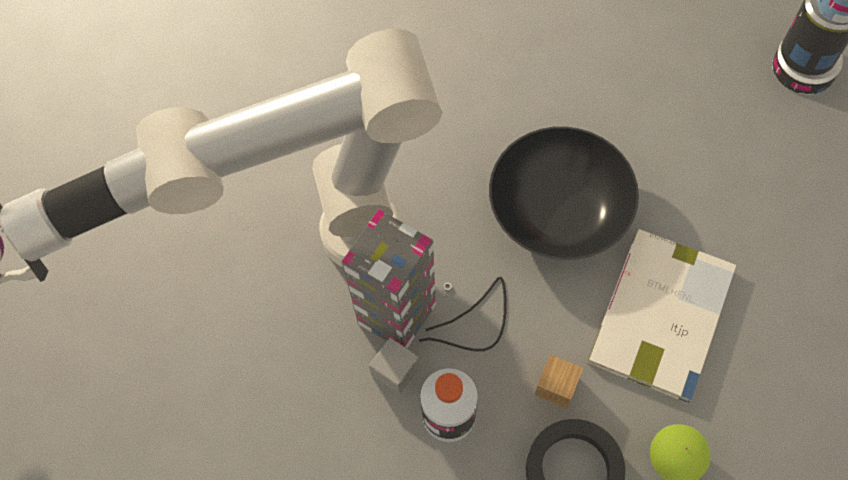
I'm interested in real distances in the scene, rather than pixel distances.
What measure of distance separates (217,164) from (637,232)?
1.776 ft

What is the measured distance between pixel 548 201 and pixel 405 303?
29.4 cm

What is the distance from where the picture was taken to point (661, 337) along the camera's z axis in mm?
1197

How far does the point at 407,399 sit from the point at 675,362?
321 millimetres

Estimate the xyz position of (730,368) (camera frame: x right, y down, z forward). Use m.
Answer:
(0.367, 0.154, 1.195)

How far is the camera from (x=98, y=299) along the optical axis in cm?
125.1

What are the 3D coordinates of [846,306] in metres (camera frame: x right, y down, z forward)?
(0.518, 0.082, 1.223)

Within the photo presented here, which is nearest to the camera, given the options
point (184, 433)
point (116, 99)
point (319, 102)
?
point (319, 102)

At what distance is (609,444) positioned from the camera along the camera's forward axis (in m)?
1.14

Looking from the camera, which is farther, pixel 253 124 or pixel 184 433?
pixel 184 433

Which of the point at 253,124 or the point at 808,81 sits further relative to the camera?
the point at 808,81

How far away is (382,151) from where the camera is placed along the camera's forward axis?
3.398ft

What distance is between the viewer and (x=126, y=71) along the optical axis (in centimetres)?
138.7

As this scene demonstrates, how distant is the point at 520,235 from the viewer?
4.094 feet

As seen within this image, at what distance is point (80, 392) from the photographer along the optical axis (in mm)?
1203

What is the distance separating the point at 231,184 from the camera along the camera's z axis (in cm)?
131.2

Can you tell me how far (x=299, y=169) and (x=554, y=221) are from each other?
13.44 inches

